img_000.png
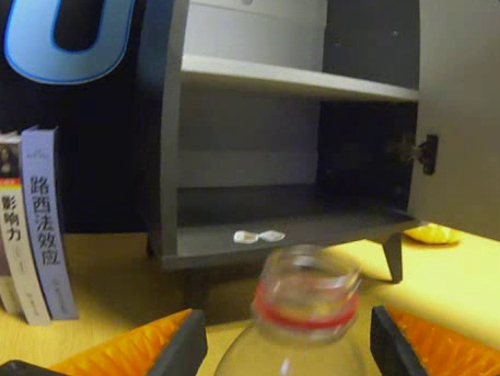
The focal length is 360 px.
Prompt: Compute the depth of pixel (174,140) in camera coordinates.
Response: It's roughly 0.319 meters from the lens.

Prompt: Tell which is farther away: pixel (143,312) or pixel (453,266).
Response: It would be pixel (453,266).

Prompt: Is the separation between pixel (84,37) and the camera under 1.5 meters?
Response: yes

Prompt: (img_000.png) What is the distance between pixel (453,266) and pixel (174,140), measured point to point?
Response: Estimated: 0.567 meters.

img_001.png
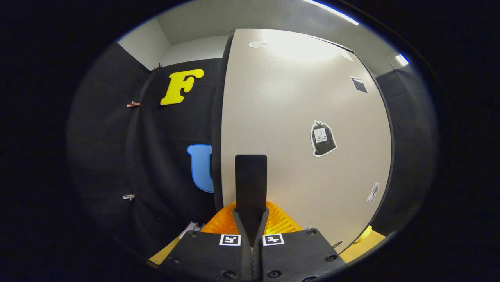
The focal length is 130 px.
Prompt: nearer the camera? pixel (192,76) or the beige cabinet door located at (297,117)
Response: The beige cabinet door located at (297,117), I think.

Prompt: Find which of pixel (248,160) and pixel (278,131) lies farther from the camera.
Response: It would be pixel (278,131).

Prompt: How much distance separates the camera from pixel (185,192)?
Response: I'd estimate 0.553 meters.

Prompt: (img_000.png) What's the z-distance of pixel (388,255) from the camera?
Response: I'd say 0.522 meters.

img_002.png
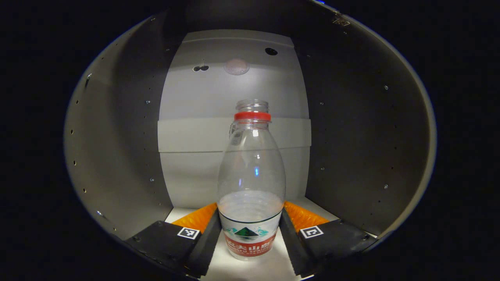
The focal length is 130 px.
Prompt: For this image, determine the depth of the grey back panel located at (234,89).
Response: I'd estimate 0.243 meters.

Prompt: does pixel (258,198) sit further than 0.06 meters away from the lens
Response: yes

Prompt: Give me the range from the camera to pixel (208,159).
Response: Maybe 0.234 meters.

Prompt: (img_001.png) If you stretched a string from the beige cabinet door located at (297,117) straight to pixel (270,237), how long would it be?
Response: Looks like 0.165 meters.

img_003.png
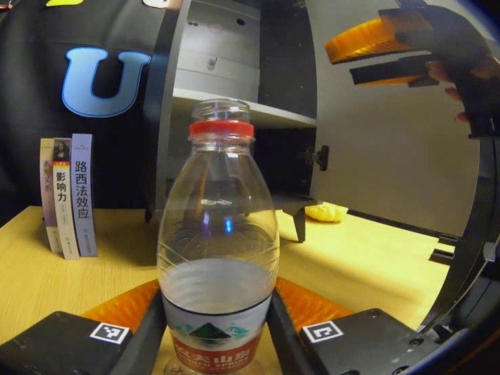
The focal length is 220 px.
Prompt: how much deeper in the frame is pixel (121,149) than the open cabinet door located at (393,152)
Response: Approximately 0.272 meters.

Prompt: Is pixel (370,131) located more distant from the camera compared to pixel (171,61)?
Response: yes

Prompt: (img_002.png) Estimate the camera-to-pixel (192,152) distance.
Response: I'd estimate 0.229 meters.

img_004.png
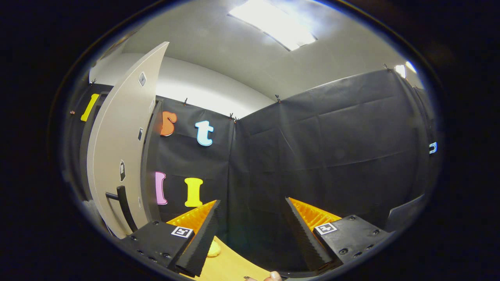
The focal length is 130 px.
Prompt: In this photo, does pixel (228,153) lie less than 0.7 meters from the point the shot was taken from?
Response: no

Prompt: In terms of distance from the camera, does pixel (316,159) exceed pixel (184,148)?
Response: no

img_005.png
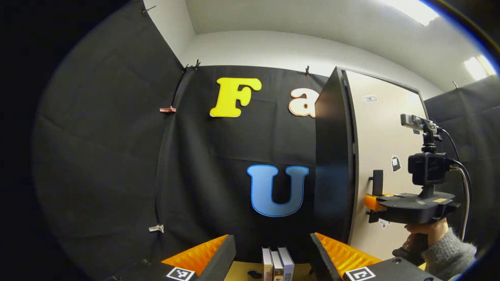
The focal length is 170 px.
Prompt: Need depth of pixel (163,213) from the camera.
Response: That's 0.694 meters.

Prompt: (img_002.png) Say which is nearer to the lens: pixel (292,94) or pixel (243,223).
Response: That's pixel (243,223).

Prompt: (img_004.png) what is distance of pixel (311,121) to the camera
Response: That's 0.694 meters.

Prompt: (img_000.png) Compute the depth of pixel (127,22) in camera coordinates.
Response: That's 0.627 meters.

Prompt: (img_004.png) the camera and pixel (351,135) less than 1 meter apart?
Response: yes

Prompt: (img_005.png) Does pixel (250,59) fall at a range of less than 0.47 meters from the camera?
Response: no

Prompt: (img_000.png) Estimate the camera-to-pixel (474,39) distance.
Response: Looks like 0.339 meters.

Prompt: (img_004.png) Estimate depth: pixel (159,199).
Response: I'd say 0.639 meters.

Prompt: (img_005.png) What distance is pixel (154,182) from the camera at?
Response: Approximately 0.721 meters.

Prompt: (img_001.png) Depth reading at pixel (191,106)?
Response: Pixel (191,106) sits about 0.610 meters away.

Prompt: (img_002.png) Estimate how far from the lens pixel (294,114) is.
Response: Looks like 0.263 meters.

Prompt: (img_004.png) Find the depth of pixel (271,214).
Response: I'd estimate 0.714 meters.

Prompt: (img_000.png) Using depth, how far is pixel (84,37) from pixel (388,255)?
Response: Around 0.733 meters.

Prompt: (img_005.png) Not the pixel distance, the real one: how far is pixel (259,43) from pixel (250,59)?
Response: Close to 0.308 meters.

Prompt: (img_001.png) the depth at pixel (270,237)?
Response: It's 0.063 meters away.

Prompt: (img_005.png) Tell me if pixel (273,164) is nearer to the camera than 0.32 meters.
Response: no

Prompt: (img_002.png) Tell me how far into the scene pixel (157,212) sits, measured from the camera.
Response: Roughly 0.158 meters.

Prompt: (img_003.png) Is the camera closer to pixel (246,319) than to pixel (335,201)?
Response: yes

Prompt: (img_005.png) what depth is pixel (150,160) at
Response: Its depth is about 0.698 meters.

